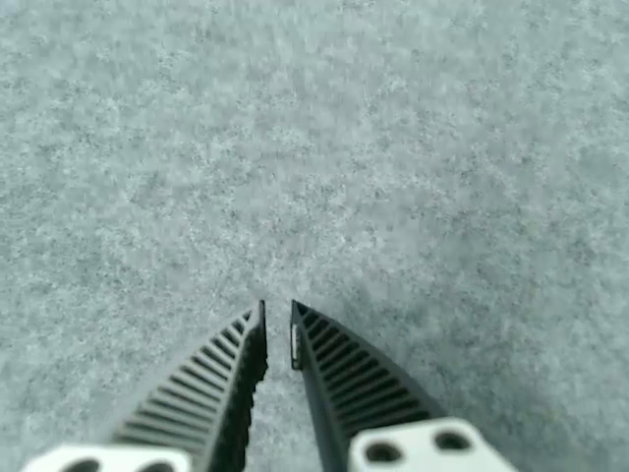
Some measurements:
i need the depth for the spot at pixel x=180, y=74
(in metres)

~0.183m

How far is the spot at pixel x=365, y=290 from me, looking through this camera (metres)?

~0.164m

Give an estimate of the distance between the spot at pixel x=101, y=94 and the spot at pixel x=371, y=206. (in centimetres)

~11.6cm

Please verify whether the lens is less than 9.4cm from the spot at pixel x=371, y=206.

no

